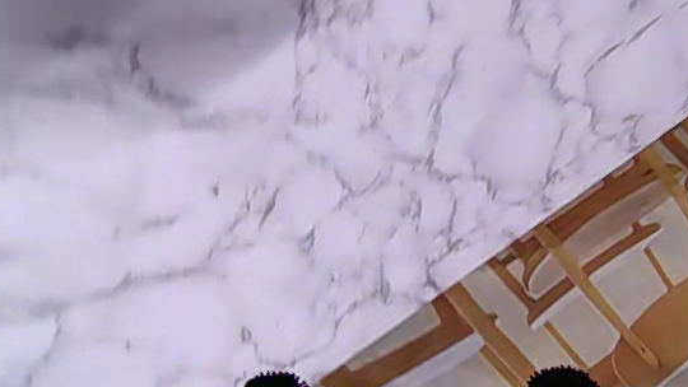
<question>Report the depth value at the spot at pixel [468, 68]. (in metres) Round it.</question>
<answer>The depth is 0.31 m.</answer>
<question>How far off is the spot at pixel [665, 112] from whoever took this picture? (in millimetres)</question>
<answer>Maybe 472 mm.</answer>
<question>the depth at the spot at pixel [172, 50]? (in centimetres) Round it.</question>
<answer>Its depth is about 22 cm.</answer>
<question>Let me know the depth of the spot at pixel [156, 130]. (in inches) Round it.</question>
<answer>Maybe 9 in.</answer>
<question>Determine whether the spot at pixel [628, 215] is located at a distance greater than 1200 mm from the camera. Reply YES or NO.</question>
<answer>NO</answer>
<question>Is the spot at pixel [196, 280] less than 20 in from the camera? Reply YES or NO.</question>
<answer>YES</answer>
